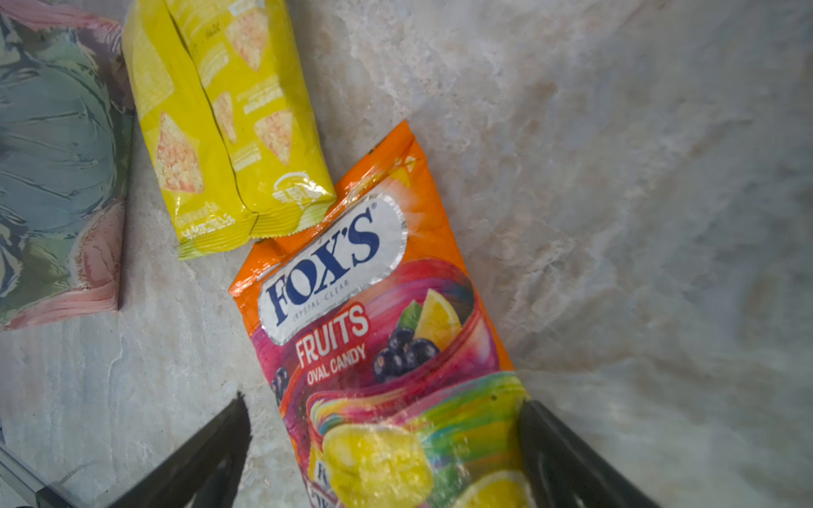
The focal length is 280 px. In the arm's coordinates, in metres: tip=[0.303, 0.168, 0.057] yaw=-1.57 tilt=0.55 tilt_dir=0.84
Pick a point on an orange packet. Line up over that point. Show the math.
Orange packet: pixel (374, 308)
Where the gripper would land: (389, 405)
Error right in the picture ≈ -0.010 m
Error up in the picture ≈ 0.030 m
Picture right, in the arm's axes = (cos(yaw), sin(yaw)) = (cos(-1.57), sin(-1.57)) = (0.001, -1.000)
Picture up, in the arm's axes = (-sin(yaw), cos(yaw)) = (1.000, 0.001)
Move = error right × picture right + error up × picture up = -0.010 × (0.001, -1.000) + 0.030 × (1.000, 0.001) = (0.030, 0.010) m
Goal = tip + move = (0.303, 0.168) + (0.030, 0.010) = (0.333, 0.178) m
Distance to move = √(0.030² + 0.010²) = 0.032 m
Lined up to begin with (within 0.02 m)? 0.032 ≥ 0.02, so no
